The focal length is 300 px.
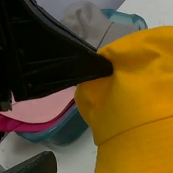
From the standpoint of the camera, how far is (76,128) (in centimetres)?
62.5

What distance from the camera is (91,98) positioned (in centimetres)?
28.3

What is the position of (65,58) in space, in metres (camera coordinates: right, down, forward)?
(-0.016, -0.022, 0.249)

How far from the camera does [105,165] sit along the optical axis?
0.821 feet

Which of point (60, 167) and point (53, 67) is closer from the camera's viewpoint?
point (53, 67)

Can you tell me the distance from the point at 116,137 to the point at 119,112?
0.070 feet

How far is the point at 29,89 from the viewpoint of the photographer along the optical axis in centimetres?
25.0

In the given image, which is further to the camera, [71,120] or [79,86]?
[71,120]

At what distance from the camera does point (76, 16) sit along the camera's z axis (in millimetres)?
622

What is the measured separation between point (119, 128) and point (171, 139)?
0.157ft

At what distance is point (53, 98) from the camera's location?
2.055 feet

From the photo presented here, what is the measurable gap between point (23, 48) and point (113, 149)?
107mm

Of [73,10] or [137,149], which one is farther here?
[73,10]

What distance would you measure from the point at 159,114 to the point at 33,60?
0.351 feet

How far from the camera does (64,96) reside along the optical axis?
623mm

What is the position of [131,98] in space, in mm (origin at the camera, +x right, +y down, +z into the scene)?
(37, 10, 246)

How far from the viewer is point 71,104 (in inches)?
24.00
